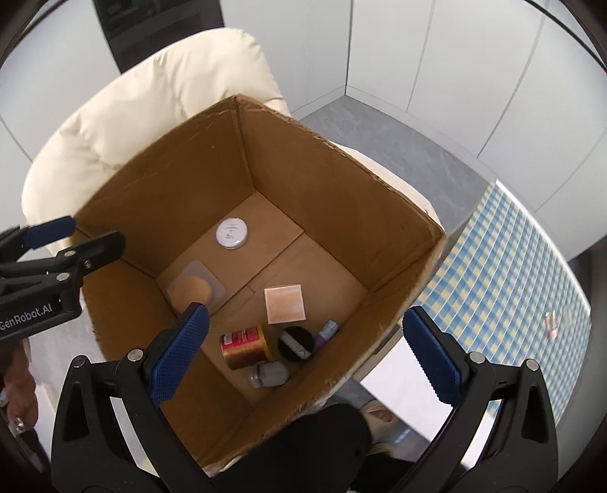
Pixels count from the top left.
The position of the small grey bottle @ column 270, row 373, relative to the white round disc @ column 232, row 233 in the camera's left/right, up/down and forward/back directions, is 2.9 in right, 8.0 in down and 3.6 in back.
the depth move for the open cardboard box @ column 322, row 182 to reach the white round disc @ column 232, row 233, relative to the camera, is farther
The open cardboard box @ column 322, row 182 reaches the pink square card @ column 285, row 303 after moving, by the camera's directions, 1.8 in left, 5.9 in down and 2.0 in forward.
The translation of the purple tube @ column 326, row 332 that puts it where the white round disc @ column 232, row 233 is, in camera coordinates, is 6.0 in left, 5.7 in up and 2.6 in forward.
